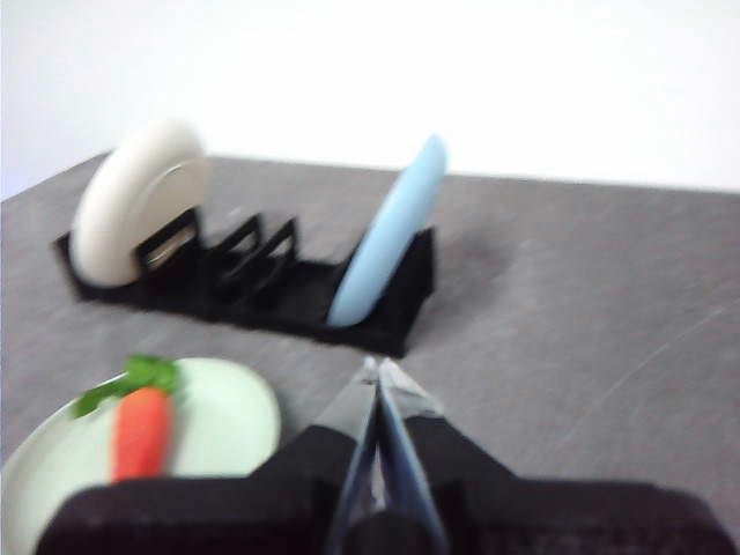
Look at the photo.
[INFO] the rack seen at <279, 290> depth value: 580 millimetres
[INFO] the plate seen at <226, 423> depth value: 432 millimetres
[INFO] point <510, 434> depth value: 406 millimetres
[INFO] point <51, 385> depth value: 488 millimetres
[INFO] point <288, 202> depth value: 788 millimetres
